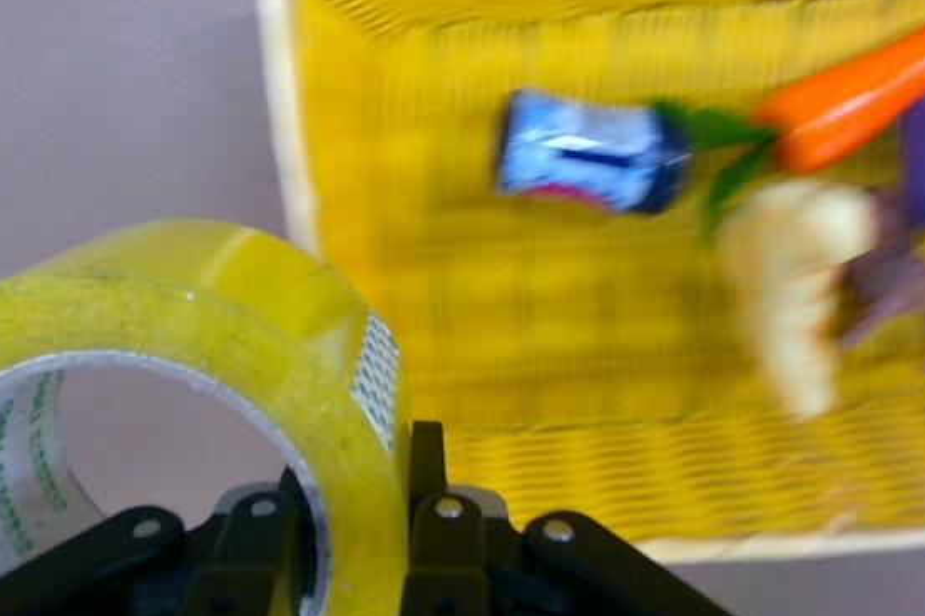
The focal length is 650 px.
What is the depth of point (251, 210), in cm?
33.6
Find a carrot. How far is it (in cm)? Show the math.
Location: (825, 114)
Edge pixels: (848, 61), (882, 130)
Size in pixels = √((882 - 848)² + (130 - 61)²) = 77 px
True size ≈ 3.5 cm
Depth = focal length · true size / size in pixels = 650 · 3.5 / 77 = 29.5 cm
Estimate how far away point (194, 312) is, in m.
0.115
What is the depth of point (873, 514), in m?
0.307
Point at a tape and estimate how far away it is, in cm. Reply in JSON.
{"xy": [211, 305], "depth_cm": 11.5}
